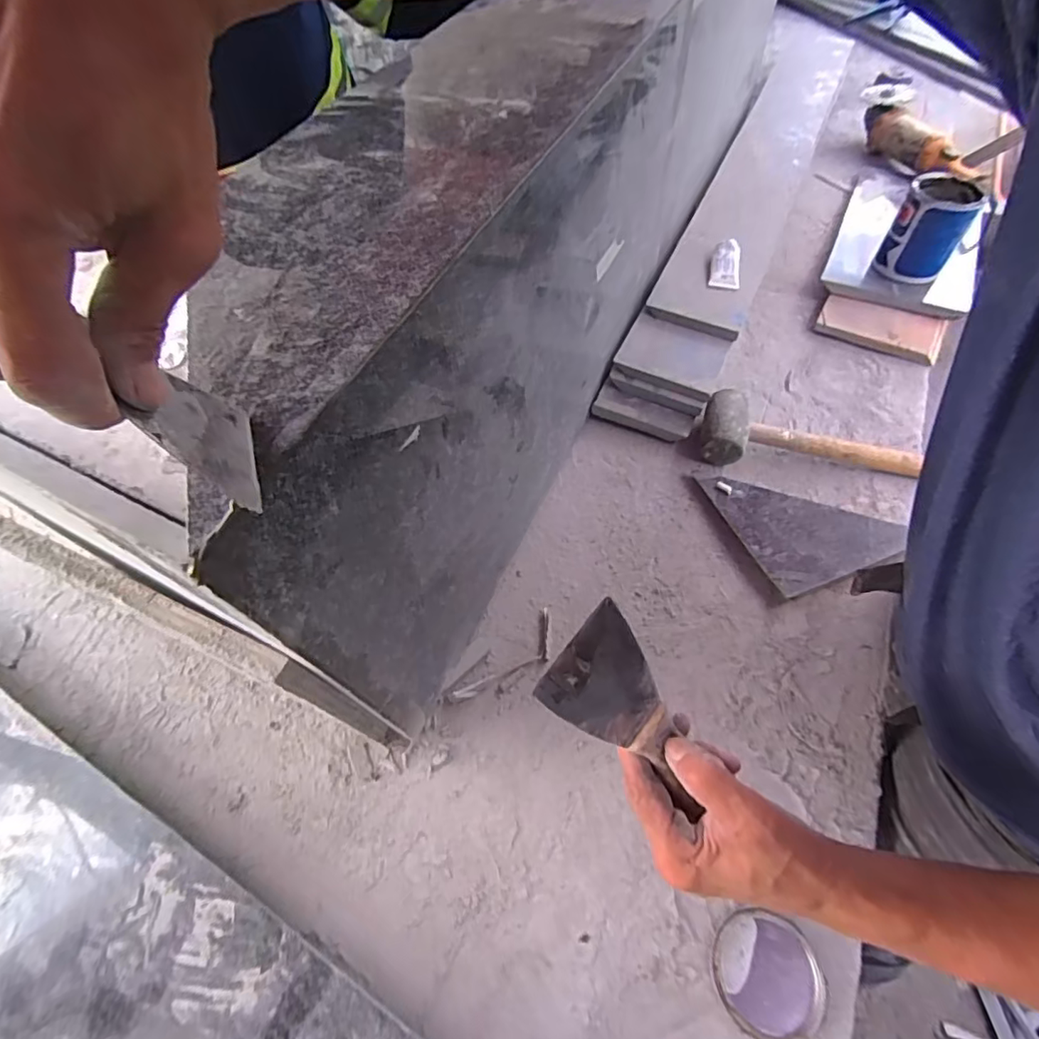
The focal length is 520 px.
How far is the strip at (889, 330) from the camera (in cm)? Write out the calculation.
Endpoints: (820, 309), (942, 345)
Real span: about 20.2 cm
Span in the image = sqrt((942 - 820)^2 + (345 - 309)^2) = 127 px
Distance from the camera = focal length * real span / span in the image = 520 * 20.2 / 127 = 82.7 cm
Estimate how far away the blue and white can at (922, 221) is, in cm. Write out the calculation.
Endpoints: (956, 176), (903, 283)
Real span: about 18.6 cm
Span in the image = sqrt((956 - 903)^2 + (283 - 176)^2) = 119 px
Distance from the camera = focal length * real span / span in the image = 520 * 18.6 / 119 = 81.3 cm
